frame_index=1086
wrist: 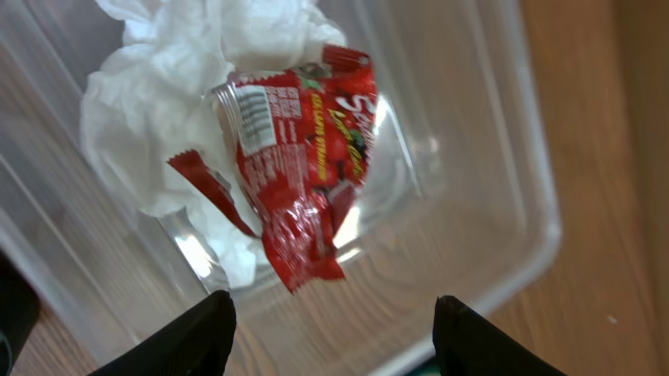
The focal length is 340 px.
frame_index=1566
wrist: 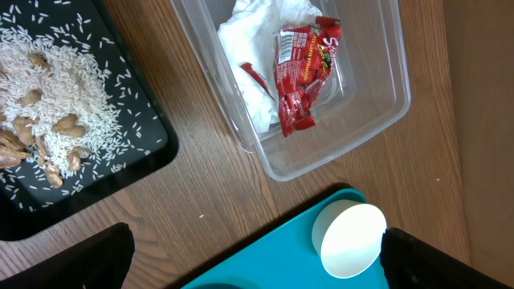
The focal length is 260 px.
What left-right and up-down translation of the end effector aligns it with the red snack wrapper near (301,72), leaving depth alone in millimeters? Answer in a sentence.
Aiming the tool tip at the red snack wrapper near (301,72) without moving forward requires 47 mm right and 19 mm up.
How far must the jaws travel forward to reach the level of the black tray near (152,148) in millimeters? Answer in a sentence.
Ignoring sideways offset, the black tray near (152,148) is ahead of the fingertips along the gripper's axis by 196 mm.
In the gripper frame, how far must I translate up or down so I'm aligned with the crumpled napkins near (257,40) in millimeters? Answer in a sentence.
In the tool frame, the up-or-down offset from the tool line to the crumpled napkins near (257,40) is 50 mm up.
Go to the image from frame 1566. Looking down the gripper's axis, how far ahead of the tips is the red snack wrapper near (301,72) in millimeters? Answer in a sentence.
Projected onto the approach axis, the distance from the fingertips to the red snack wrapper near (301,72) comes to 219 mm.
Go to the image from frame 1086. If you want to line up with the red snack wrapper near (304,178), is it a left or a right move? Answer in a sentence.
With the gripper as reference, the red snack wrapper near (304,178) sits to the left.
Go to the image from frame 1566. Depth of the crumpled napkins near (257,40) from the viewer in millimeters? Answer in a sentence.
The crumpled napkins near (257,40) lie at roughly 281 mm from the camera.
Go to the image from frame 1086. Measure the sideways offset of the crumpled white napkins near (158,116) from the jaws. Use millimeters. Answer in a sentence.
Laterally, the crumpled white napkins near (158,116) lie away from the gripper tips by 84 mm left.
